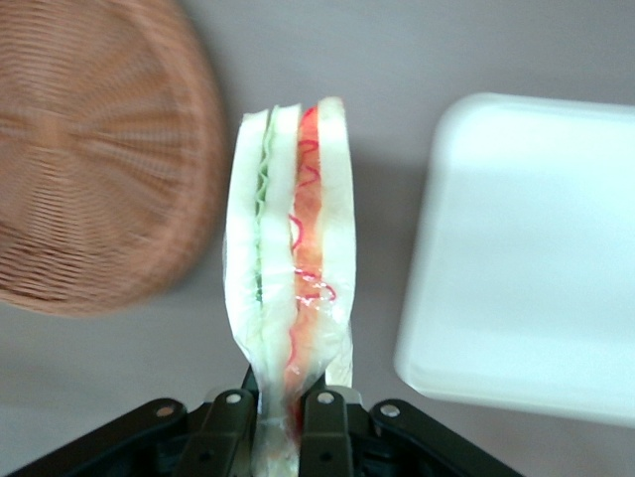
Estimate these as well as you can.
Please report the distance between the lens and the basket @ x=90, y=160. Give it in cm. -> That's 31.8 cm.
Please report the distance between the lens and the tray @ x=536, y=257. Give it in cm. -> That's 31.6 cm.
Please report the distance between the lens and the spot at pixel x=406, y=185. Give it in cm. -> That's 30.7 cm.
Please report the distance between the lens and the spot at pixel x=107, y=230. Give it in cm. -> That's 33.8 cm.
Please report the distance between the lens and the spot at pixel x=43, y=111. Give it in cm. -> That's 30.7 cm.
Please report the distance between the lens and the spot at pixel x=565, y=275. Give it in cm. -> That's 31.9 cm.
